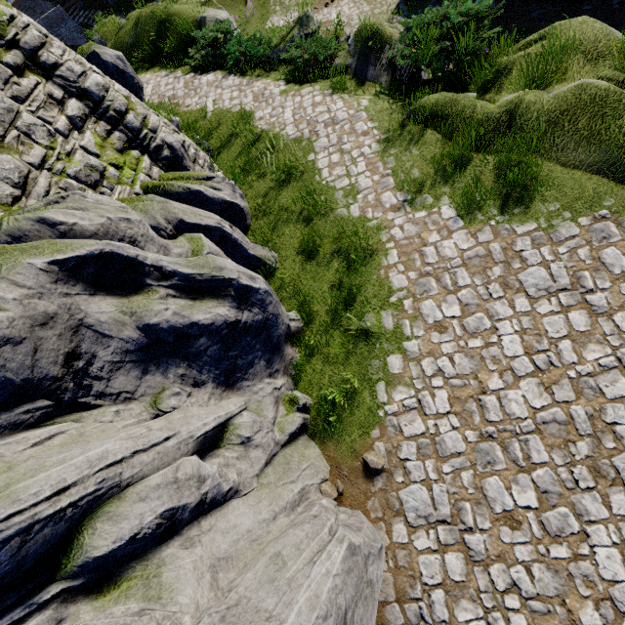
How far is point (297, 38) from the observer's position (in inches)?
416

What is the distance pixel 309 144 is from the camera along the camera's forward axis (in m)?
8.57

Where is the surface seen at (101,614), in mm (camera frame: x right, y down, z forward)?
(-1750, 2501, 2586)

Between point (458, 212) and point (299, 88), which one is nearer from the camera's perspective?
point (458, 212)

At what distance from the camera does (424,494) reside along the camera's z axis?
14.9 feet

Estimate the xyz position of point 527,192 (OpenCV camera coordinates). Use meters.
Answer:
(3.85, -2.14, 5.59)

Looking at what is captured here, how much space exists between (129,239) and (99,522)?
11.2 ft

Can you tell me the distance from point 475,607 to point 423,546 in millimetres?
866

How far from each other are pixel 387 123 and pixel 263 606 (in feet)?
30.2

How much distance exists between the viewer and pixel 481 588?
13.5 ft

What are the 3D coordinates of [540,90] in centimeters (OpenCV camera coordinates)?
(471, -458, 645)

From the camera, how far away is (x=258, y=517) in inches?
148

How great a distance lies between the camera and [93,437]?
3.08 m

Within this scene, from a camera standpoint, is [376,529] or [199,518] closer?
[199,518]

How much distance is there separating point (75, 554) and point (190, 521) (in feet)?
3.32

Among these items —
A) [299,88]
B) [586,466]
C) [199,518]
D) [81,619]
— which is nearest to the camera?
[81,619]

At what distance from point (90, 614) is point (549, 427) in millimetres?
5543

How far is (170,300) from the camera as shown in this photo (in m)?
3.79

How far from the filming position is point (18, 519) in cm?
222

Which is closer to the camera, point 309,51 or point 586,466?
point 586,466

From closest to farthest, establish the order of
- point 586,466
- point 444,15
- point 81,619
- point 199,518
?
point 81,619 → point 199,518 → point 586,466 → point 444,15

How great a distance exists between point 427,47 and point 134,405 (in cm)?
1016

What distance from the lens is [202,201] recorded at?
22.1 ft
